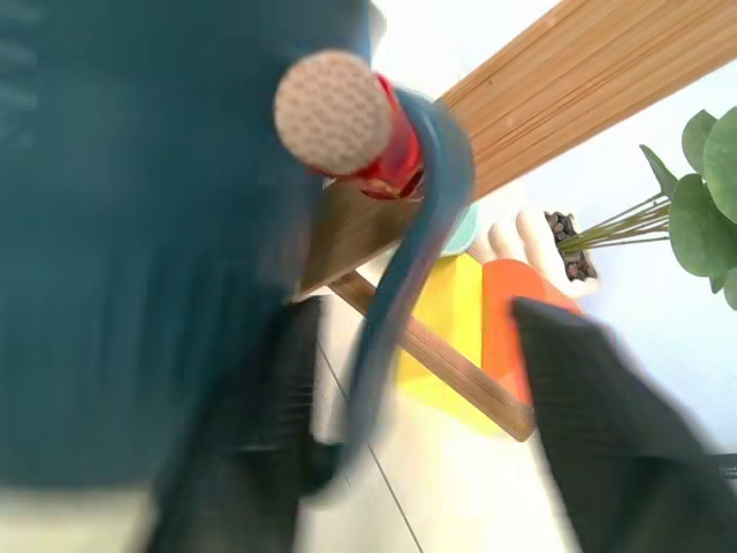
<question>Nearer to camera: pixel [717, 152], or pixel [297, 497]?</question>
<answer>pixel [297, 497]</answer>
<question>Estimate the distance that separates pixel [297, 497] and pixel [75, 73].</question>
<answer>2.8 inches</answer>
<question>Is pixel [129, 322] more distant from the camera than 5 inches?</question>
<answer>no</answer>
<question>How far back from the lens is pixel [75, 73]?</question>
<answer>2.6 inches</answer>
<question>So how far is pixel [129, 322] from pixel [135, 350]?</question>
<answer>0.2 inches</answer>
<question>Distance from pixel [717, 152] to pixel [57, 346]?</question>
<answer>15.2 inches</answer>
